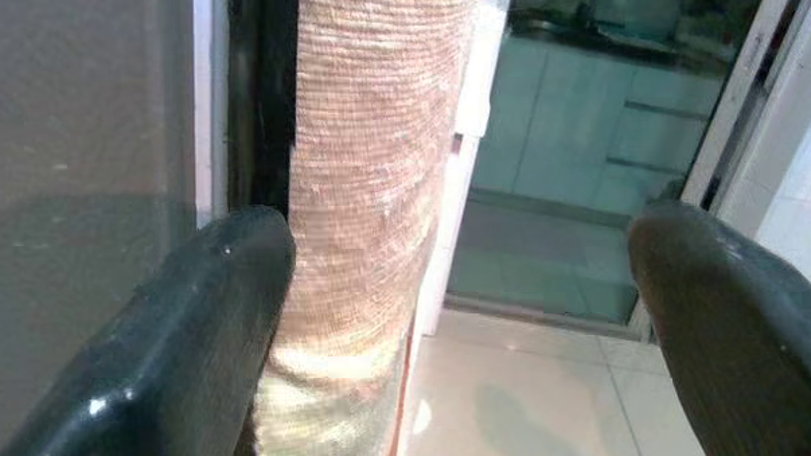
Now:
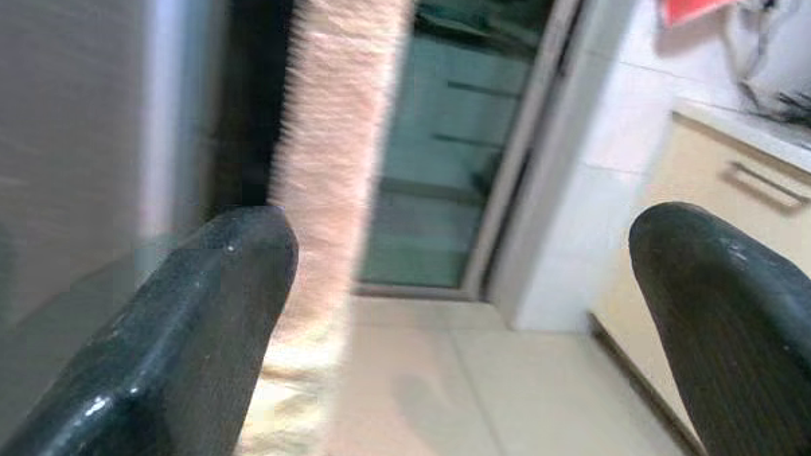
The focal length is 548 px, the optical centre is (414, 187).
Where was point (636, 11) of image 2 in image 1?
out of view
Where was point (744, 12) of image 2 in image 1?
out of view
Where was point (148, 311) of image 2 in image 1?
on the gripper
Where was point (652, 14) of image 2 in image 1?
out of view
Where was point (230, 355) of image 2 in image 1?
on the gripper
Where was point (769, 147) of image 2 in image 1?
out of view
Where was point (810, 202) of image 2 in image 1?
out of view
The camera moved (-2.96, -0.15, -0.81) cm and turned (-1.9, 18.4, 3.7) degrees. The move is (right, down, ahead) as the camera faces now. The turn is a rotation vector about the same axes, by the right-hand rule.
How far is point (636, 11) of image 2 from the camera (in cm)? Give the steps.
Match in image 1: out of view, so can't triangulate
Depth ≈ 114.7 cm
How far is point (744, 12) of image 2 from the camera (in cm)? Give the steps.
Match in image 1: out of view, so can't triangulate
Depth ≈ 117.2 cm
